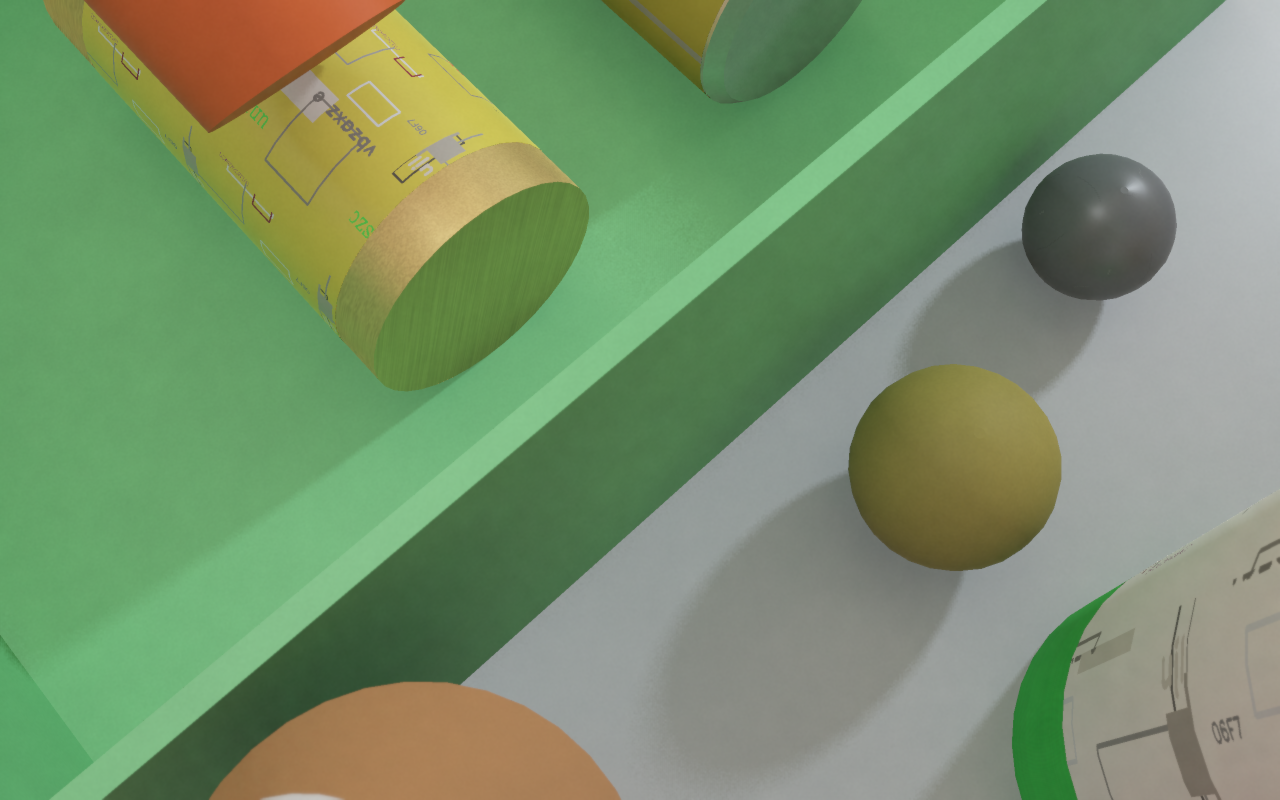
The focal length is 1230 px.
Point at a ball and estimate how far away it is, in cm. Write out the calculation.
Position in the image: (1099, 227)
Edge pixels: (1099, 154), (1099, 299)
Size in the image = 299 - 154 = 145 px
True size ≈ 3.8 cm
Depth = focal length × true size / size in the image = 1230 × 3.8 / 145 = 32.2 cm
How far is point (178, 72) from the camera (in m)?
0.248
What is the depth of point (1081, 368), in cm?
34.5
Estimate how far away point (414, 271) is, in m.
0.278
